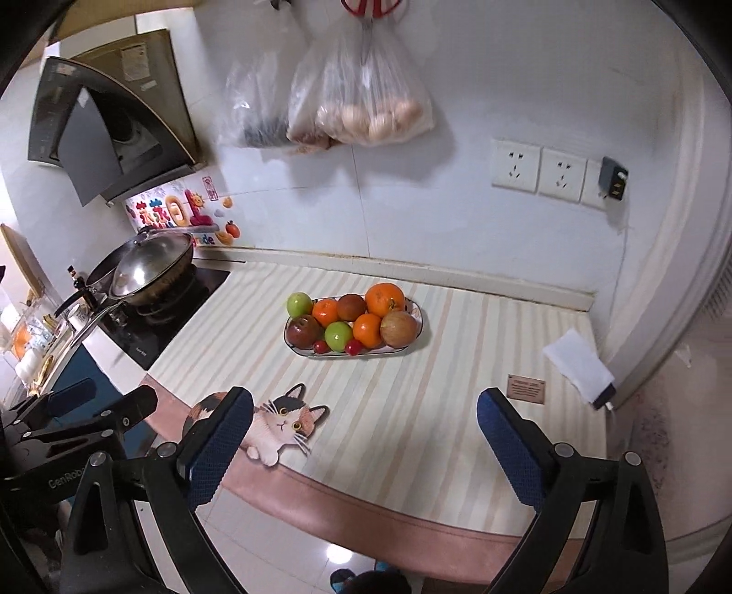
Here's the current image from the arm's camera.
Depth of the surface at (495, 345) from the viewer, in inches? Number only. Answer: 19.6
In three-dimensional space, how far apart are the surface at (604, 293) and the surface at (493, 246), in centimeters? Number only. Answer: 29.4
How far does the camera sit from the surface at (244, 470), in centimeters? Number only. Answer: 38.2
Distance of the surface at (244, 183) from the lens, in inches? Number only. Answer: 25.0
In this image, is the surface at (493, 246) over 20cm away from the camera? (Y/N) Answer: Y.
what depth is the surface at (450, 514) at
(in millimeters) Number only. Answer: 302
